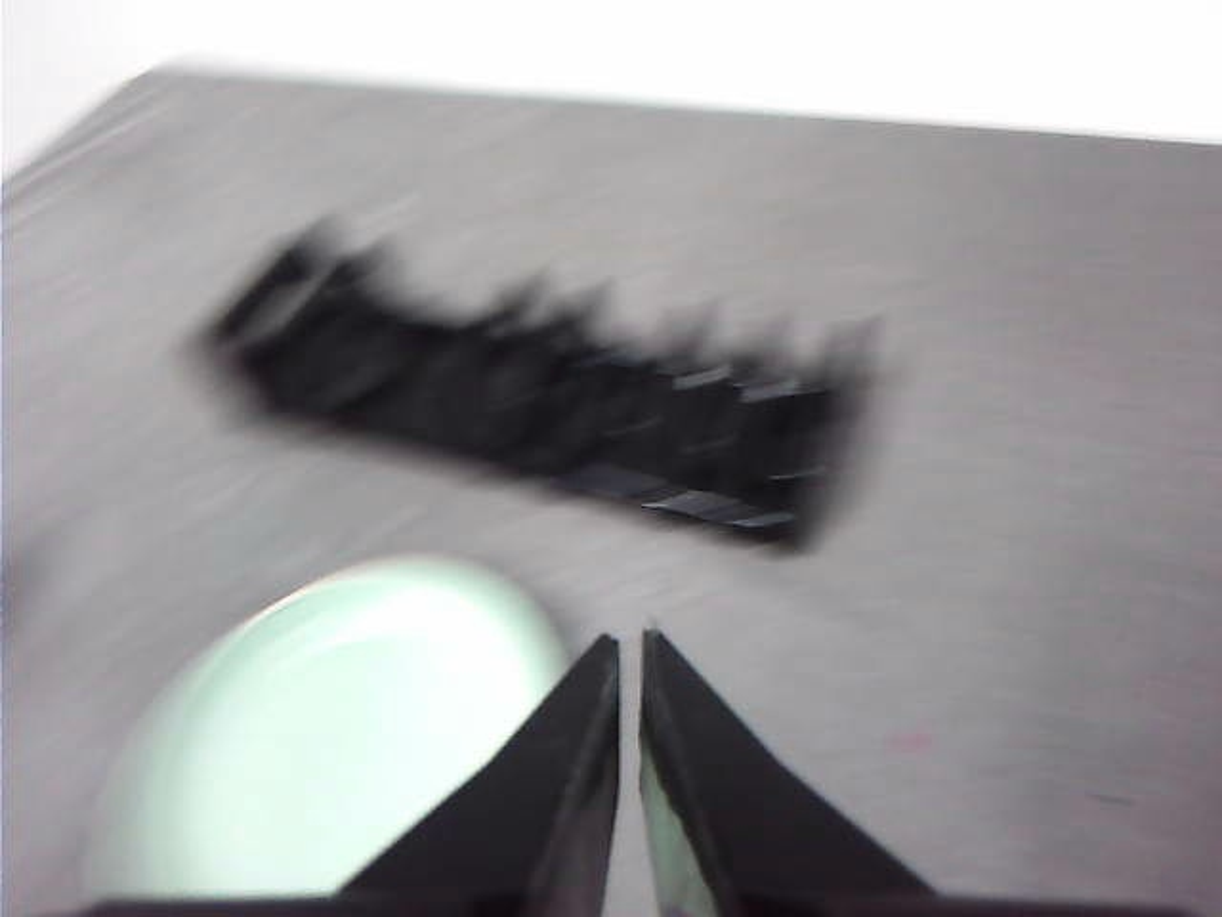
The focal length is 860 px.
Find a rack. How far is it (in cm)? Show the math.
Position in the image: (556, 409)
Endpoints: (230, 303), (850, 449)
Span in pixels = sqrt((850 - 230)^2 + (449 - 303)^2) = 637 px
True span ≈ 41.4 cm
Depth = focal length * true span / span in pixels = 860 * 41.4 / 637 = 55.9 cm
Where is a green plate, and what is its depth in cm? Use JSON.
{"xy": [335, 734], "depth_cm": 43.5}
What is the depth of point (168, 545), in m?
0.534
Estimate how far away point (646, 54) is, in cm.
75.4
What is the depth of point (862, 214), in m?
0.655
